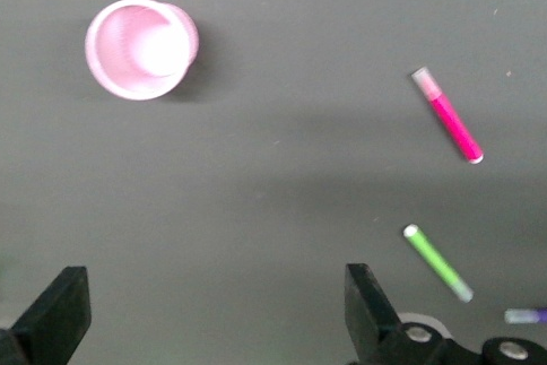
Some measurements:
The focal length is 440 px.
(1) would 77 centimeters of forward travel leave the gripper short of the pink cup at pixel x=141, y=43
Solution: nope
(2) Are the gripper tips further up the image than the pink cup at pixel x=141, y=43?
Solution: nope
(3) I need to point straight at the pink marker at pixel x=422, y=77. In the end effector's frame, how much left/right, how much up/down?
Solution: right: 20.6 centimeters, up: 9.0 centimeters
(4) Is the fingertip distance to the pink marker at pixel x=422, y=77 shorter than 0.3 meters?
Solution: nope
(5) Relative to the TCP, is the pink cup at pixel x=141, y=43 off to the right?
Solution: nope
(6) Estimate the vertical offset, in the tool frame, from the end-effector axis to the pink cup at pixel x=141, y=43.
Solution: up: 12.7 centimeters
